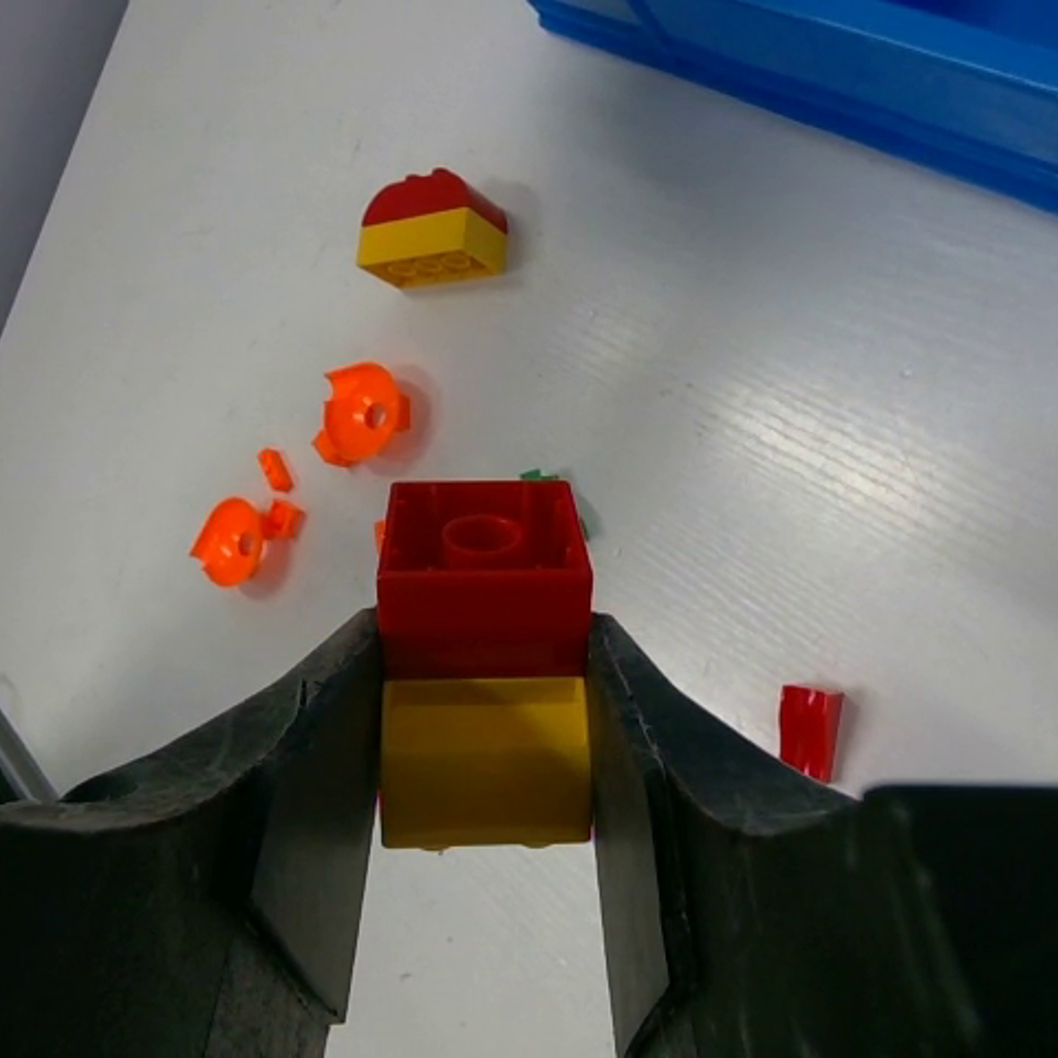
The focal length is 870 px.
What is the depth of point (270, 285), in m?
0.49
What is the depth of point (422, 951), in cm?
37.7
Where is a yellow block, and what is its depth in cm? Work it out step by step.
Location: (483, 754)
Endpoints: (483, 679), (487, 842)
Size in pixels = sqrt((487 - 483)^2 + (842 - 679)^2) = 163 px
True size ≈ 2.4 cm
Distance from the camera = focal length * true size / size in pixels = 870 * 2.4 / 163 = 12.8 cm
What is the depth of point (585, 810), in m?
0.13
